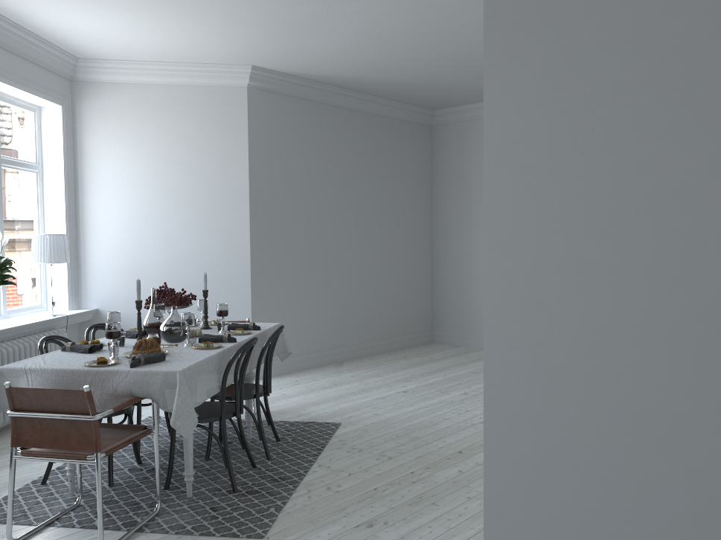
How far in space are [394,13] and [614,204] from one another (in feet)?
14.6

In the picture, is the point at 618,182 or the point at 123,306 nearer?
the point at 618,182

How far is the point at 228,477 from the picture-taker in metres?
4.18

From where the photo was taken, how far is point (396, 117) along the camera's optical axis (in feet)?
29.3

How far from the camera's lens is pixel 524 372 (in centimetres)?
153

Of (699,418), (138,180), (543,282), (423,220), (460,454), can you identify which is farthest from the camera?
(423,220)

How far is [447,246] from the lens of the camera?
947cm

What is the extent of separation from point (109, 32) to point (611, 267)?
5556 mm

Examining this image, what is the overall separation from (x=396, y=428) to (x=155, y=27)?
12.9 feet

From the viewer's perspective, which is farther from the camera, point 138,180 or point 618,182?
point 138,180

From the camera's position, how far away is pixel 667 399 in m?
1.33

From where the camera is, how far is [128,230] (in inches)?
270

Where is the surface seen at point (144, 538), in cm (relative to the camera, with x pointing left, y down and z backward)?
(110, 137, -335)

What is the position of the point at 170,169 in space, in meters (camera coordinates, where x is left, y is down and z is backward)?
(1.99, -1.05, -6.91)

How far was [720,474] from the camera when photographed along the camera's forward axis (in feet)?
4.16

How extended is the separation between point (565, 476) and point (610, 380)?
25 centimetres

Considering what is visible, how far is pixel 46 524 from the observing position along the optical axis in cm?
349

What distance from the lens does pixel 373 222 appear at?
8.65 metres

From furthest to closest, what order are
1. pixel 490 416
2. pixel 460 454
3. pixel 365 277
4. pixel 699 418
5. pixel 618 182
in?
pixel 365 277, pixel 460 454, pixel 490 416, pixel 618 182, pixel 699 418

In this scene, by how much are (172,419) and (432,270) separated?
21.9 ft

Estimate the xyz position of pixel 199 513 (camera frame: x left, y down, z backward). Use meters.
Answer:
(0.89, 1.35, -3.63)

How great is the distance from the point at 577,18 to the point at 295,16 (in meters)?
4.41

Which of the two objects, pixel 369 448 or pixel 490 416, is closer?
pixel 490 416
